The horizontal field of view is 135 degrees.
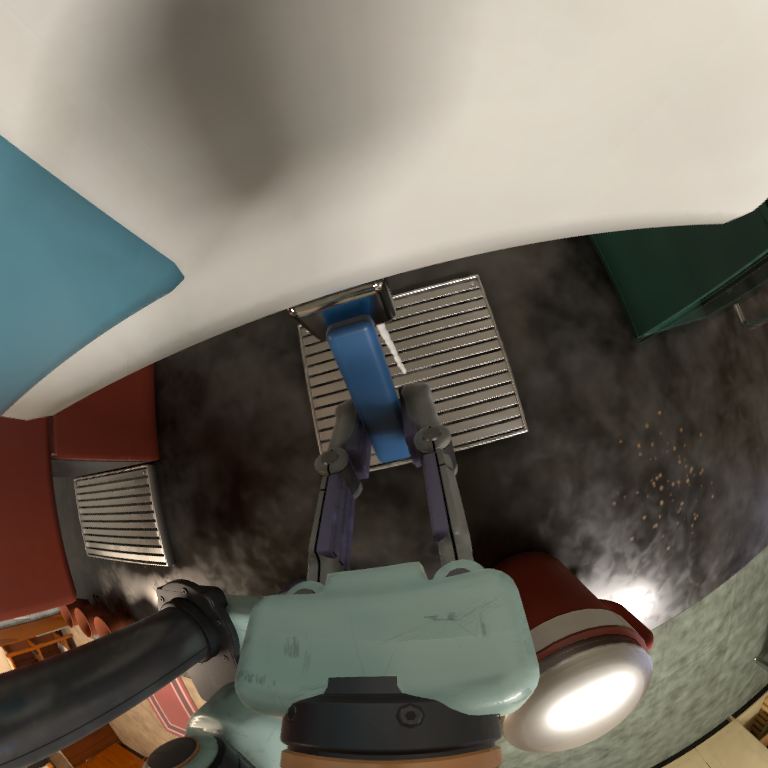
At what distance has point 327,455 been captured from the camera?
10.7 centimetres

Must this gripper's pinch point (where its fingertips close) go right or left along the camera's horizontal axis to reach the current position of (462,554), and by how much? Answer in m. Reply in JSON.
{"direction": "right", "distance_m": 0.017}

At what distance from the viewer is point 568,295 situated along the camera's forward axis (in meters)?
0.37

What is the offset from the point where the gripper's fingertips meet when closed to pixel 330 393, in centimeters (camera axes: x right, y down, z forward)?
(-6.7, -0.5, 27.3)

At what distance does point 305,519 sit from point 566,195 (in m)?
0.41

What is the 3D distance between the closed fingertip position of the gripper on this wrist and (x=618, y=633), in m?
0.22

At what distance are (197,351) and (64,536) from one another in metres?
0.65

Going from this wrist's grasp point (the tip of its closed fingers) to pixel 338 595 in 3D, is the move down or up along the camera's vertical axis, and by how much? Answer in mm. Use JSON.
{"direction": "down", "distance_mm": 23}

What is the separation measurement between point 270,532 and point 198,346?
30.1cm

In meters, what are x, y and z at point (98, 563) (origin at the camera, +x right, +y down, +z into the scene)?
(-0.610, 0.383, 0.431)

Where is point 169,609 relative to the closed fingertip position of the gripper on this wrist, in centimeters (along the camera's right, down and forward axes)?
(-17.0, 16.0, 4.6)

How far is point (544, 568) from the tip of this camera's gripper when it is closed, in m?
0.27

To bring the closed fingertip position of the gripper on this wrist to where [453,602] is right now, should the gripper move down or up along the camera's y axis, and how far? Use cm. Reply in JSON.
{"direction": "down", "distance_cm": 1.9}

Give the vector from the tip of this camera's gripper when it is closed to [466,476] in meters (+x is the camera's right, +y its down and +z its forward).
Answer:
(0.094, 0.089, 0.230)

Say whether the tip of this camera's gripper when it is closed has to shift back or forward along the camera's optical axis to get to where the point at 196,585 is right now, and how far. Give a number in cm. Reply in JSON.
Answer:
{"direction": "forward", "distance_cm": 7.1}

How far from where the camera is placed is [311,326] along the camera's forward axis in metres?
0.10

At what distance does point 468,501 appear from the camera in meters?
0.35

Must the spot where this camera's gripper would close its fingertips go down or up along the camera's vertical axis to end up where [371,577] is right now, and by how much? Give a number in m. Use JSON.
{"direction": "down", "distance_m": 0.021}

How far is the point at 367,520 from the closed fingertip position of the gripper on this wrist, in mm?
282

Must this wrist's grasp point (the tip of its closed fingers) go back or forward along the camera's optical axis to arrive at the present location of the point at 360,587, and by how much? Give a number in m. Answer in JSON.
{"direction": "back", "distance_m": 0.073}
